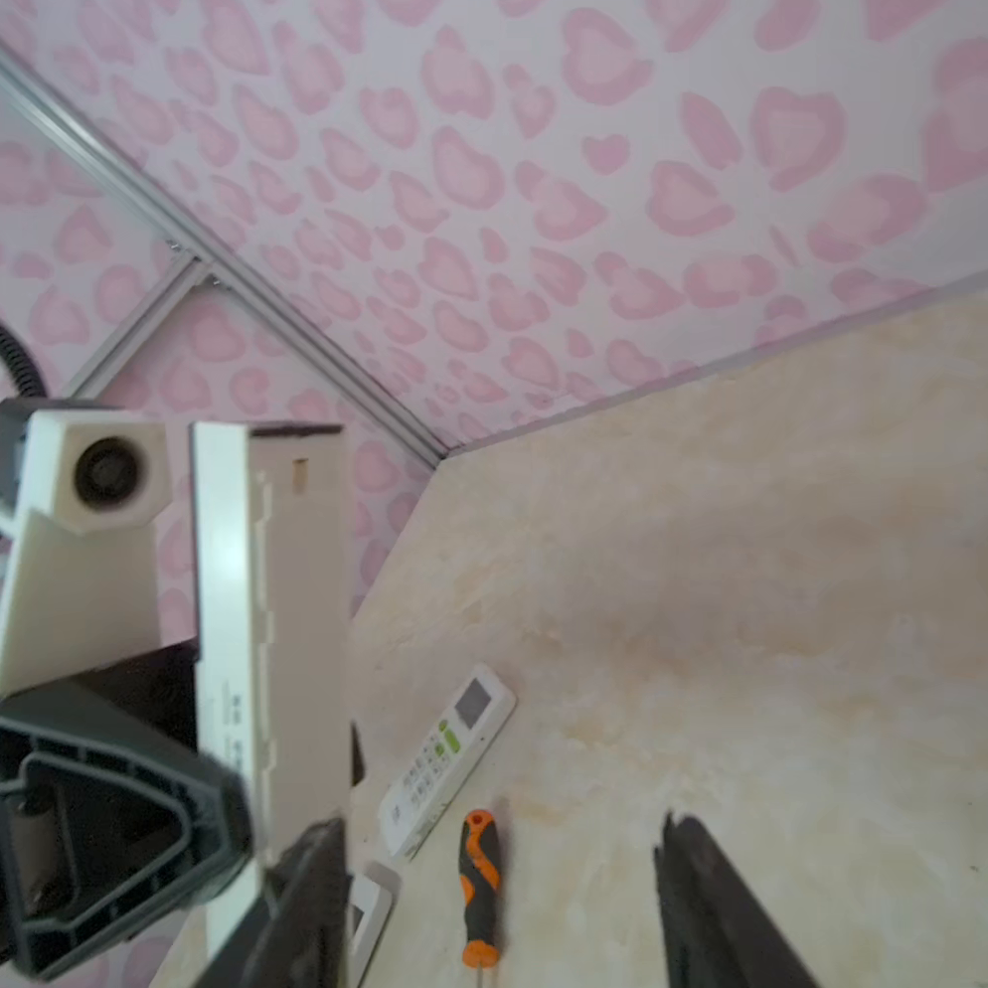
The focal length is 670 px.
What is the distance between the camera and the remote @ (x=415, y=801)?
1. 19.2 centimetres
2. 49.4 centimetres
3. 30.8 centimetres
2. 49.4 centimetres
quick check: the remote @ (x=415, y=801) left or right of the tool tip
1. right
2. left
2. left
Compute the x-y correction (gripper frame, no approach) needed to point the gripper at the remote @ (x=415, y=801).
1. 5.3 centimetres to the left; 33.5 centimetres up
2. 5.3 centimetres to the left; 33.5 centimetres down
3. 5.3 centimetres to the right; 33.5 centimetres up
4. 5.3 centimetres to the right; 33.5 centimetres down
2. 5.3 centimetres to the left; 33.5 centimetres down
